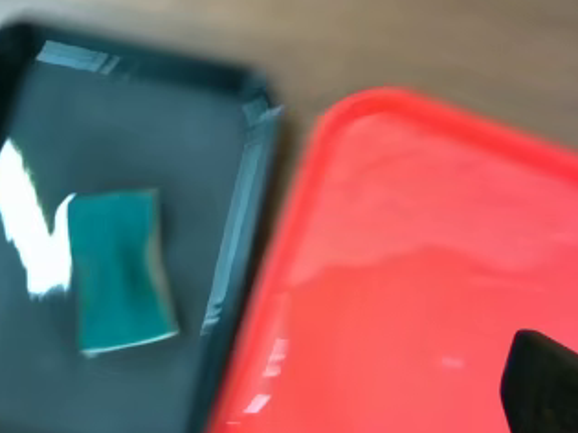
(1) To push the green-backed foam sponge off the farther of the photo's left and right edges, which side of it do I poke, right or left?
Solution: left
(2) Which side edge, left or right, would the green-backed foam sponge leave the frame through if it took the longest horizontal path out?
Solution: right
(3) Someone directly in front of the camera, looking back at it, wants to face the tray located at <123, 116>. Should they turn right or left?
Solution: right
